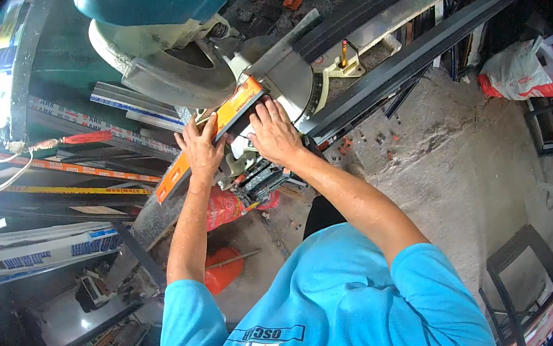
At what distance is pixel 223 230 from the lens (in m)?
1.384

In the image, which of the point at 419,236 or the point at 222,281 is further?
the point at 222,281

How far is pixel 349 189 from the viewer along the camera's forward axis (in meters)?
0.348

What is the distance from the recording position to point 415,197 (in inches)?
43.14

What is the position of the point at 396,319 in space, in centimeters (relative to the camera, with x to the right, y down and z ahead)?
(14.0, 16.5, 16.4)

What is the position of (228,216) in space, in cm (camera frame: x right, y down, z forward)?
(-26.1, 23.8, 110.0)

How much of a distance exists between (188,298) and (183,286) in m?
0.024

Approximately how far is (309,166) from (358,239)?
18.9 centimetres

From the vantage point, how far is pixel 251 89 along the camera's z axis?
0.438 meters

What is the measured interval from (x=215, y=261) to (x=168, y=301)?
1.142m

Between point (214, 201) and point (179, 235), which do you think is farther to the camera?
point (214, 201)

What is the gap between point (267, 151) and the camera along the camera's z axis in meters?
0.452

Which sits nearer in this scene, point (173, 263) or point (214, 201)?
point (173, 263)

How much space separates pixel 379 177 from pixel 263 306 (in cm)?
114.3

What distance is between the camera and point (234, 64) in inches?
19.01

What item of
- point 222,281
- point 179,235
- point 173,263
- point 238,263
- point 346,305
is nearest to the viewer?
point 346,305

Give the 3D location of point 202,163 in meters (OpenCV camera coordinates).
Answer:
(-0.176, -0.025, 0.479)

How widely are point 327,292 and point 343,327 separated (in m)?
0.087

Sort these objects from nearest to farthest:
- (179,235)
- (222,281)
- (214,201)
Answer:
1. (179,235)
2. (214,201)
3. (222,281)

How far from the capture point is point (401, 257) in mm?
235

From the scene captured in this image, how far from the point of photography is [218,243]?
1344mm

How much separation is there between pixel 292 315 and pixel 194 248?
222mm

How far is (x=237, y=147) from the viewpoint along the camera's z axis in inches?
20.93
